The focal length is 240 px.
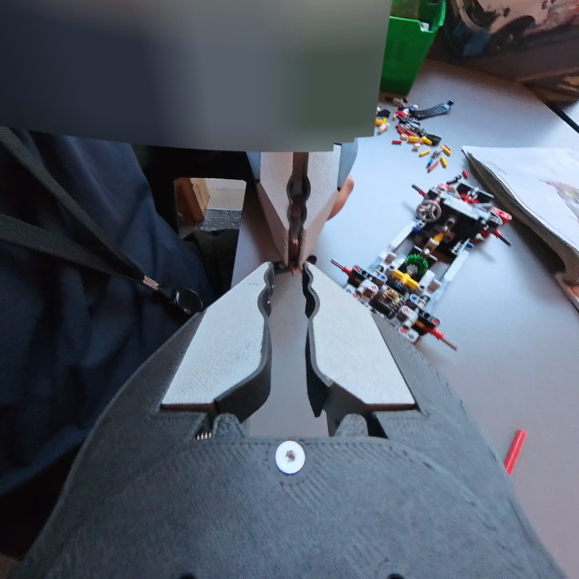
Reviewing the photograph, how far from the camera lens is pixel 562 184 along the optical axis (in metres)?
0.347

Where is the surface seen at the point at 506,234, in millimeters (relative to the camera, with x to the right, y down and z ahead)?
(269, -69, 304)

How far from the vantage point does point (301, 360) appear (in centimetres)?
21.4

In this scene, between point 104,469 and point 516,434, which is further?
point 516,434

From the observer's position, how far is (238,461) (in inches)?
1.93

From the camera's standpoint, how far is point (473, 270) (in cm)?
27.3

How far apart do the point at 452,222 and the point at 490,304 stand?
93 millimetres

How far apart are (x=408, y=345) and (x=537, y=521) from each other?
204 millimetres

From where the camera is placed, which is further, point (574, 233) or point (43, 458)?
point (574, 233)

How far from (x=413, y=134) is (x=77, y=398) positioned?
1.792 ft

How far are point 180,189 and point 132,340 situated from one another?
3.460ft

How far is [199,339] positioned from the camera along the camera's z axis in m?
0.083

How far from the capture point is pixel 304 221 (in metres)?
0.175

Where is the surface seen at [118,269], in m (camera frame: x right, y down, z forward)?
(-0.139, -0.016, 0.198)

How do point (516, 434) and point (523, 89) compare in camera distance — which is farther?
point (523, 89)

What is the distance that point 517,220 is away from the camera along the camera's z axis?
1.040 feet

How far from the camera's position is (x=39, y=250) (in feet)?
0.498

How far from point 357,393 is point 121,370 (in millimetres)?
206

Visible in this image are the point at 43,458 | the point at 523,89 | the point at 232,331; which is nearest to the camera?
the point at 232,331

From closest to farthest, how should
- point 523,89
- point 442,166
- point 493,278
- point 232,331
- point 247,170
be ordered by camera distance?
1. point 232,331
2. point 493,278
3. point 247,170
4. point 442,166
5. point 523,89

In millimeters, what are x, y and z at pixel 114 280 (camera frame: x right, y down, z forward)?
(-147, -8, 204)

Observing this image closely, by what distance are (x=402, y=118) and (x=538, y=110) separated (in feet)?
1.000

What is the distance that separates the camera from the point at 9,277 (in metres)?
0.145
